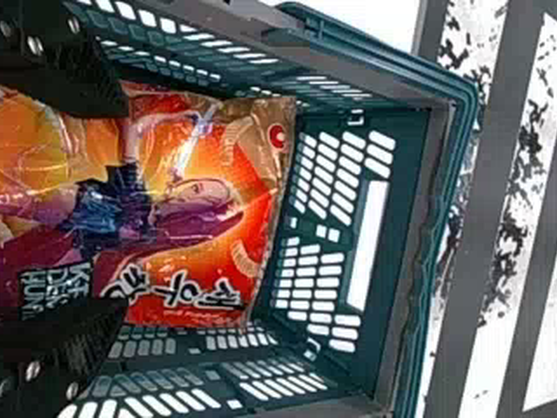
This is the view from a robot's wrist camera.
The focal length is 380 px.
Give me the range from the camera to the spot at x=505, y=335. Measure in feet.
approx. 7.3 ft

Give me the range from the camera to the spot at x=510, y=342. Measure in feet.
approx. 7.4 ft

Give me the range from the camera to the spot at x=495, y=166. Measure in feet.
approx. 6.2 ft

